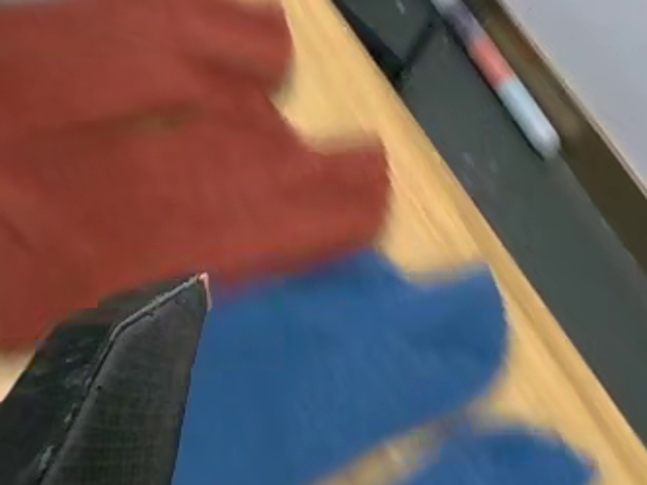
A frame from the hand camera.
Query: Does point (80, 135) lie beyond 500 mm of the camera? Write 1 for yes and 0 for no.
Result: 0
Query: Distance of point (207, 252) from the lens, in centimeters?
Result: ~31.1 cm
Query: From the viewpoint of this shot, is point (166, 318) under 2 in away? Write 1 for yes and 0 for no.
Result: 0
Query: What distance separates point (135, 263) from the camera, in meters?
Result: ~0.299 m
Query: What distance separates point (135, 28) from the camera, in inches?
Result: ~14.0 in
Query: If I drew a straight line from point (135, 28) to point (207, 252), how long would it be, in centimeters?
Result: ~11.9 cm
